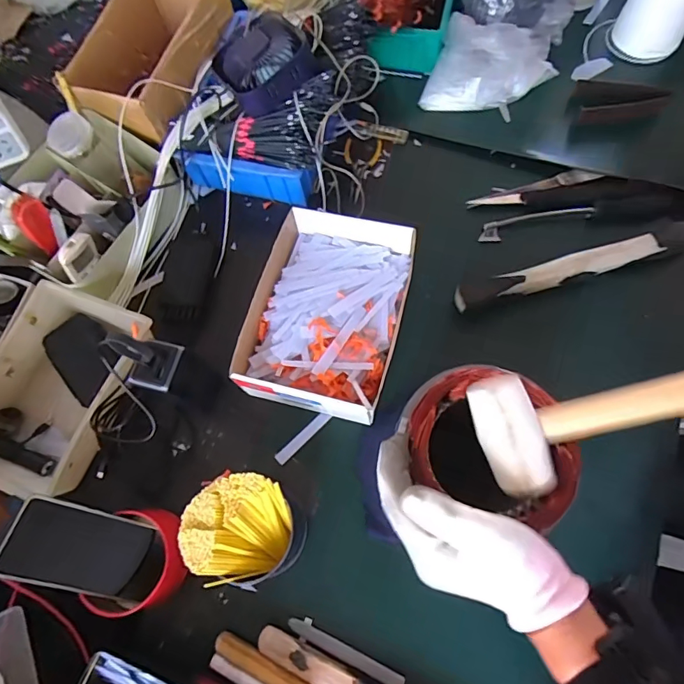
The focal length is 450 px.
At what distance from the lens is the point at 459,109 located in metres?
0.72

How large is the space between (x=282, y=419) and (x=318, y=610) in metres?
0.22

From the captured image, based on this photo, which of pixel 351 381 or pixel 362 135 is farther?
pixel 362 135

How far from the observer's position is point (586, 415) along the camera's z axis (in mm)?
328

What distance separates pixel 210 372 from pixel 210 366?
0.01 m

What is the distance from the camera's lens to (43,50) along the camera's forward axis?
88.8cm

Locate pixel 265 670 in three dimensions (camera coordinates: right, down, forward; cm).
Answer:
(-7.9, 33.9, 46.9)

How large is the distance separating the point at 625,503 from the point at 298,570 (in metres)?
0.38

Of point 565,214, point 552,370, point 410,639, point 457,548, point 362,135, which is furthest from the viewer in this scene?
point 362,135

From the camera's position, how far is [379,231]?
591 mm

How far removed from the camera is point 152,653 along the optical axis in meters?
0.49

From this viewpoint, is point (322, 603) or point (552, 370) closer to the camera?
point (322, 603)

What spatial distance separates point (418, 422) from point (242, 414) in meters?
0.28

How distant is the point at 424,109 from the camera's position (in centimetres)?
72.8

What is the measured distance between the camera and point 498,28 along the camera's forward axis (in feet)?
2.14

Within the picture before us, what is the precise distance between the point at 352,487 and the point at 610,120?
67.2 centimetres

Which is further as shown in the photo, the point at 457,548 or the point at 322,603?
the point at 322,603

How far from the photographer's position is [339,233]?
2.019ft

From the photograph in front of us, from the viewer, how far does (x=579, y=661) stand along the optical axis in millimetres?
279

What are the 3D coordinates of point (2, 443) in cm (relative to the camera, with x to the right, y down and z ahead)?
(-44.3, 13.3, 59.3)

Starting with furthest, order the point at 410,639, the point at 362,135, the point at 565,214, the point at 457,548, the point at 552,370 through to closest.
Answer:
the point at 362,135 > the point at 565,214 > the point at 552,370 > the point at 410,639 > the point at 457,548

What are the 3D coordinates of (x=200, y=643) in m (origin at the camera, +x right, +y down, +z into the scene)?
(-0.155, 0.331, 0.498)

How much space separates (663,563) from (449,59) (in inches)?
35.31
